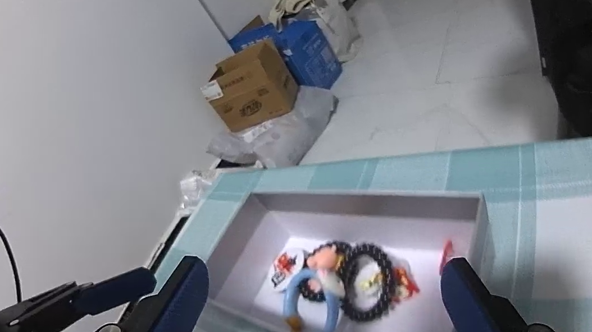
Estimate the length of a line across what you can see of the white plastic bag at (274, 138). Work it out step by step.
Physical size ≈ 42.3 cm
Opposite edges: (234, 162), (335, 104)
Size in pixels = sqrt((335 - 234)^2 + (162 - 104)^2) = 116 px
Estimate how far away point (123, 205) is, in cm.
96.6
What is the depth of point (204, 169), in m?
1.23
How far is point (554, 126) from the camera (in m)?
0.76
